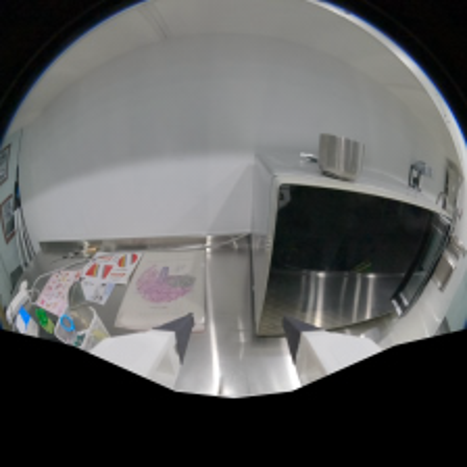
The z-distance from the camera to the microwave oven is 19.9 cm.
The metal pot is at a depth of 16.6 cm.
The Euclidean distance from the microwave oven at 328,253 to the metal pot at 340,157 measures 11.5 cm.
